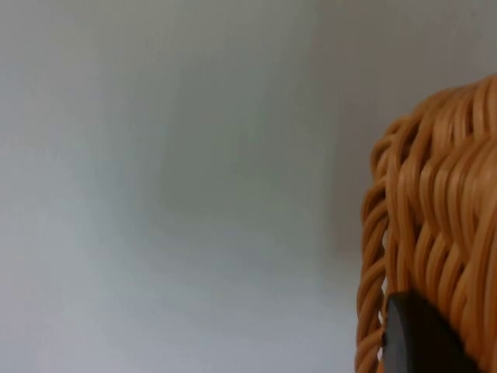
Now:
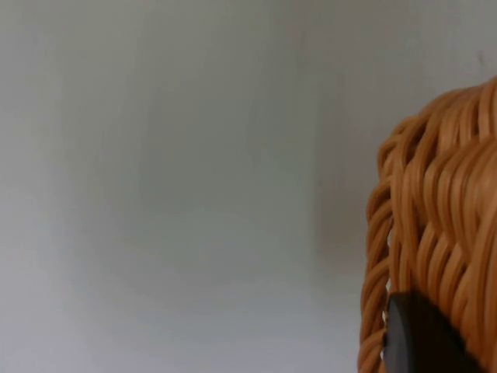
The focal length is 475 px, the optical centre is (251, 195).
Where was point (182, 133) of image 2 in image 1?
[302, 116]
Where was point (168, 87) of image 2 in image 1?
[299, 72]
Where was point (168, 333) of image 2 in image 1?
[256, 299]
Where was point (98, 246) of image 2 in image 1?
[215, 206]
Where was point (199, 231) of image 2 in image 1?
[299, 209]
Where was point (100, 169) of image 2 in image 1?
[231, 137]
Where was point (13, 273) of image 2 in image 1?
[144, 217]
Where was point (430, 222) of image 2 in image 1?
moved
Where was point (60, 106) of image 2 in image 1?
[212, 74]
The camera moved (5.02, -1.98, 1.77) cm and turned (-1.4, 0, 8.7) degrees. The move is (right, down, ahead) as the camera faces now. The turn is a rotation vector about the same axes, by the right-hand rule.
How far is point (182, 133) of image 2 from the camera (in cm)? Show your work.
In image 1: (302, 116)
Lens distortion: small
Without the rotation = (302, 116) rotated by (1.4, 0, -8.7) degrees = (289, 97)
Disparity in x = 289 − 182 = 107 px
Pixels from centre = 289 − 251 = 38 px
Depth = (focal length × move right − pixels from centre × move ahead) / disparity = (475 × 5.02 − 38 × 1.77) / 107 = (2384.5 − 67.26) / 107 = 2317.24 / 107 = 21.7 cm
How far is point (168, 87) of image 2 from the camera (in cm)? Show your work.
In image 1: (299, 72)
Lens distortion: small
Without the rotation = (299, 72) rotated by (1.4, 0, -8.7) degrees = (279, 54)
Disparity in x = 279 − 168 = 111 px
Pixels from centre = 279 − 251 = 28 px
Depth = (focal length × move right − pixels from centre × move ahead) / disparity = (475 × 5.02 − 28 × 1.77) / 111 = (2384.5 − 49.56) / 111 = 2334.94 / 111 = 21.0 cm
